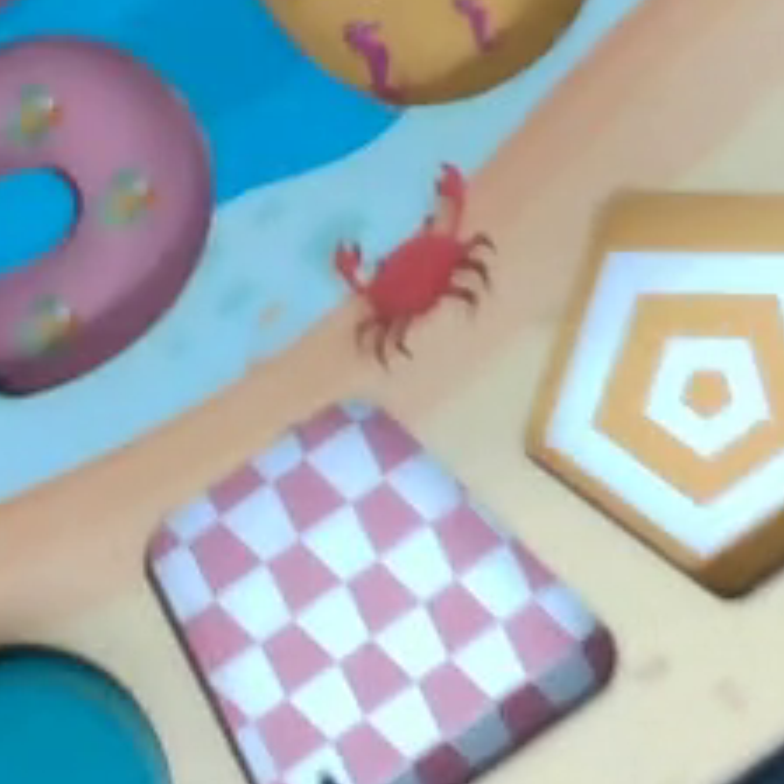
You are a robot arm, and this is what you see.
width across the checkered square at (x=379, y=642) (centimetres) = 2.9
